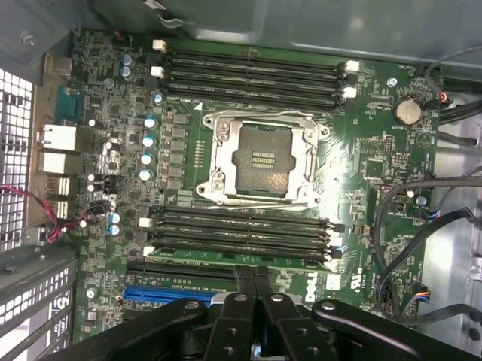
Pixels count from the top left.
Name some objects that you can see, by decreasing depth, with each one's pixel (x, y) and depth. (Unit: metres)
black cable: [462, 141]; 0.261 m
black memory slot: [196, 235]; 0.239 m
green motherboard: [218, 157]; 0.238 m
black memory slot: [201, 95]; 0.238 m
black memory slot: [276, 90]; 0.238 m
black memory slot: [267, 63]; 0.237 m
black memory slot: [248, 73]; 0.237 m
black cable: [426, 232]; 0.236 m
black memory slot: [216, 273]; 0.236 m
blue expansion slot: [132, 292]; 0.234 m
silver cylindrical capacitor: [126, 72]; 0.233 m
silver cylindrical capacitor: [146, 159]; 0.233 m
silver cylindrical capacitor: [145, 174]; 0.233 m
black memory slot: [159, 210]; 0.232 m
silver cylindrical capacitor: [96, 187]; 0.230 m
silver cylindrical capacitor: [109, 145]; 0.227 m
silver cylindrical capacitor: [91, 177]; 0.227 m
silver cylindrical capacitor: [93, 123]; 0.226 m
black cable: [455, 181]; 0.197 m

